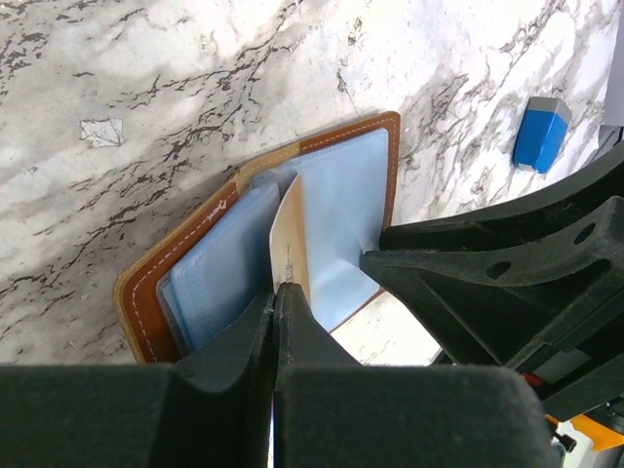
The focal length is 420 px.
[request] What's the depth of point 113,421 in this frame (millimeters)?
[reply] 30 millimeters
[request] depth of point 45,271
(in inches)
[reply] 4.5 inches
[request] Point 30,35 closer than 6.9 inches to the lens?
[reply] yes
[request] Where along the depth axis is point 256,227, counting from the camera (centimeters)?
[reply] 14.6 centimeters
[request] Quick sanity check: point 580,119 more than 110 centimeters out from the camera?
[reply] no
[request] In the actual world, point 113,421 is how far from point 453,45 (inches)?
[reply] 9.7 inches
